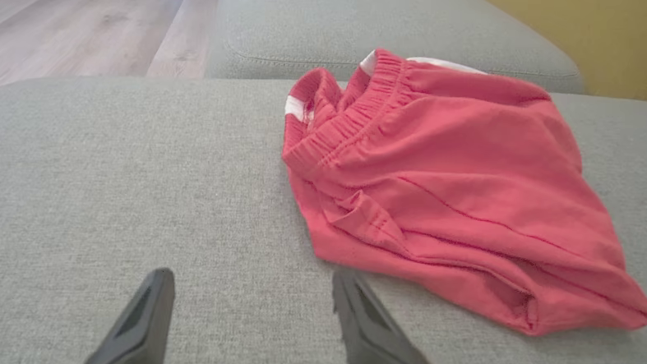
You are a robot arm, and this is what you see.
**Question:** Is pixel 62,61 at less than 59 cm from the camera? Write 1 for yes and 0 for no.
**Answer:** 0

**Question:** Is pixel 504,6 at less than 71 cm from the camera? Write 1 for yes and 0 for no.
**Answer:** 0

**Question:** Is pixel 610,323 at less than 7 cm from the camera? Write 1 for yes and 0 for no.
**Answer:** 0

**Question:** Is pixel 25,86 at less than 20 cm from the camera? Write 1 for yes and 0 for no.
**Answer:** 0

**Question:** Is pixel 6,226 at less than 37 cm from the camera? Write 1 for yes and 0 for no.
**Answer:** 1

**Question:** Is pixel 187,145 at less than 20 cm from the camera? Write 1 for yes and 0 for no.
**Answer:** 0

